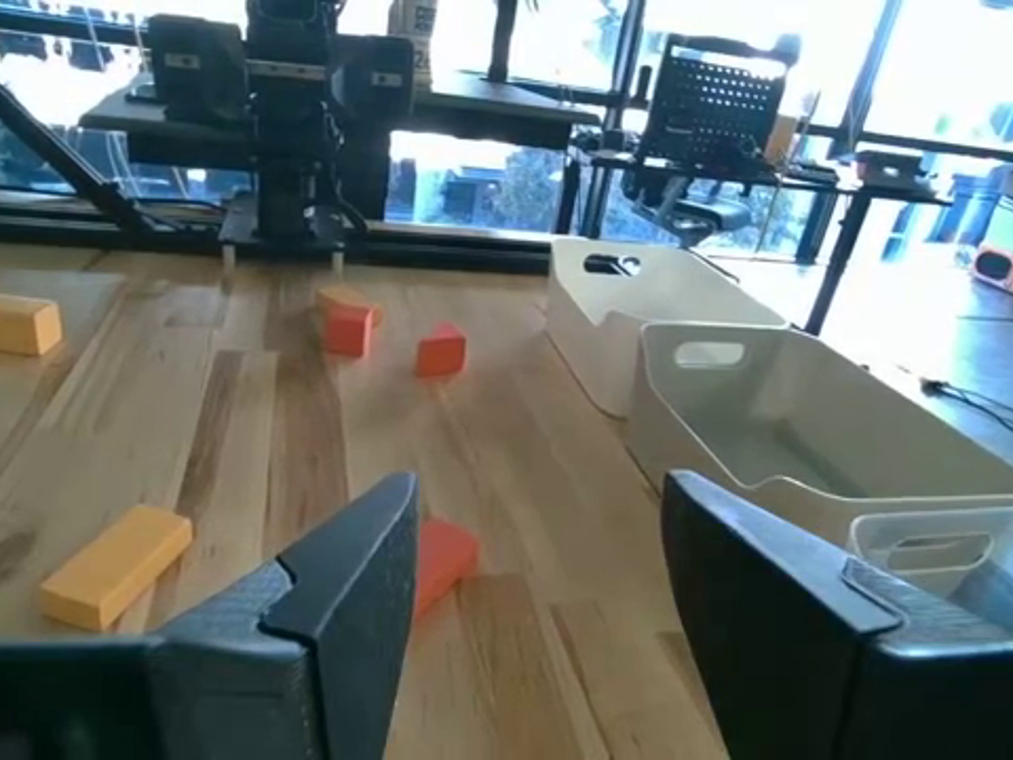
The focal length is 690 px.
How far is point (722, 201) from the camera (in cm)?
344.8
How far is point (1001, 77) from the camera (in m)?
4.439
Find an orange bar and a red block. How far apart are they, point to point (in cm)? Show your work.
Orange bar: at (115, 564), depth ~ 28.9 cm
Red block: at (435, 554), depth ~ 32.5 cm
Offset across the image ~ 13.4 cm
Depth offset = 32.5 - 28.9 = 3.6 cm
Straight-line distance = sqrt(offset across the image**2 + depth offset**2) = sqrt(13.4**2 + 3.6**2) = 13.9 cm
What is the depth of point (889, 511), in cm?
28.8
